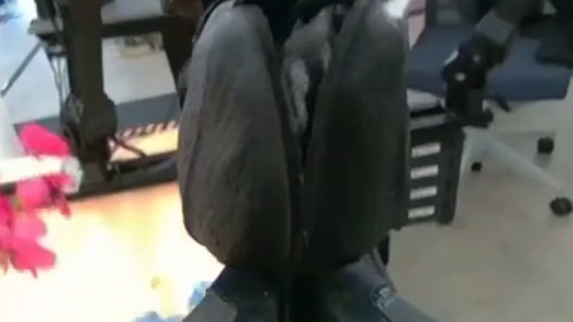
Q1. Along the viewing direction, how far away is the surface at (386, 171)? Tell me briefly.
A1. Close to 91 millimeters.

Q2. Along the viewing direction, how far away is the surface at (250, 191)? Tell me briefly.
A2. Close to 84 millimeters.

Q3. Along the viewing direction, how far away is the surface at (12, 2)? Tell me briefly.
A3. Close to 4902 millimeters.

Q4. Along the viewing direction, how far away is the surface at (476, 40)? Tell me briefly.
A4. Close to 751 millimeters.

Q5. Along the viewing direction, how far away is the surface at (248, 26)? Tell me briefly.
A5. Close to 84 millimeters.

Q6. Along the viewing direction, how far away is the surface at (133, 108)? Tell me briefly.
A6. Close to 3002 millimeters.

Q7. Is distance camera to the surface at (226, 118) smaller than 200 millimeters?
A7. yes

Q8. The surface at (250, 191) to the surface at (386, 171), how far? Tell me briefly.
A8. roughly 25 millimeters

